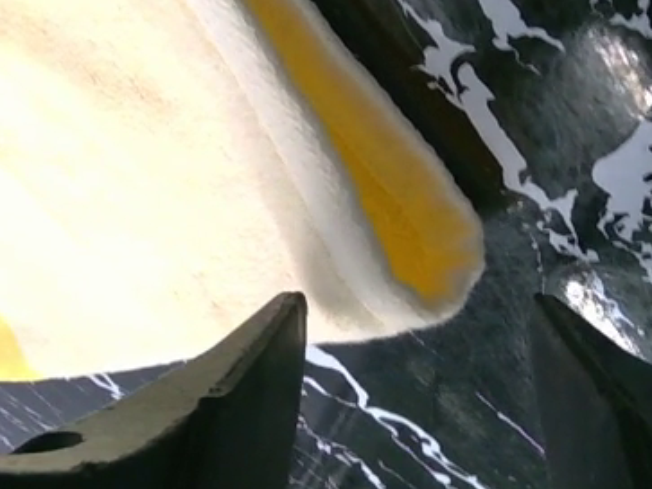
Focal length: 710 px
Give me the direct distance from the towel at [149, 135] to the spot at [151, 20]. 3.6 cm.
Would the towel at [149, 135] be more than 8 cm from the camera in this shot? Yes.
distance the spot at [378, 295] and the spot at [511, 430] 9.1 cm.
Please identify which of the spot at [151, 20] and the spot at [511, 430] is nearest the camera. The spot at [151, 20].
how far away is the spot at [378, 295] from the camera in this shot 14.1 cm.
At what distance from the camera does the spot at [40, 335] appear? 32.4 cm.
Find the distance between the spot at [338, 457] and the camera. 28.7 cm.
